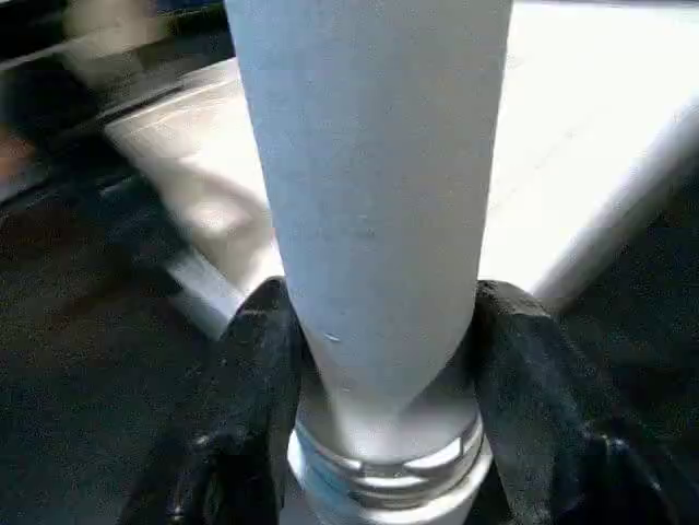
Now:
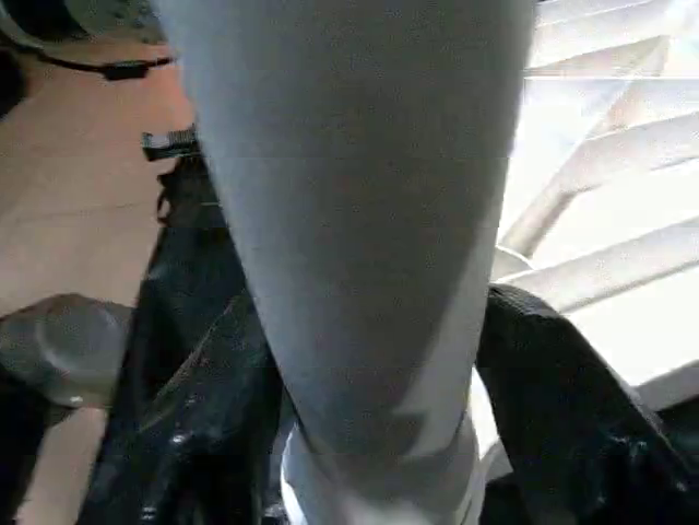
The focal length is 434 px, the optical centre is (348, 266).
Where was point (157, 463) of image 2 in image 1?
on the gripper
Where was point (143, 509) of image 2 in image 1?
on the gripper
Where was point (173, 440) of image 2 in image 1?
on the gripper
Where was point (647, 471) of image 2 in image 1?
on the gripper
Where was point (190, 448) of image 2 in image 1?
on the gripper
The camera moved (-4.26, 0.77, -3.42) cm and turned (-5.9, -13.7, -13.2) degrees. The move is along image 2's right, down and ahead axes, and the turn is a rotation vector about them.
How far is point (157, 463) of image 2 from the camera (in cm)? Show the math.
In image 1: it moves with the camera, so can't triangulate
Depth by eye ~ 5.4 cm
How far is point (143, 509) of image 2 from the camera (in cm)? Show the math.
In image 1: it moves with the camera, so can't triangulate
Depth by eye ~ 5.1 cm
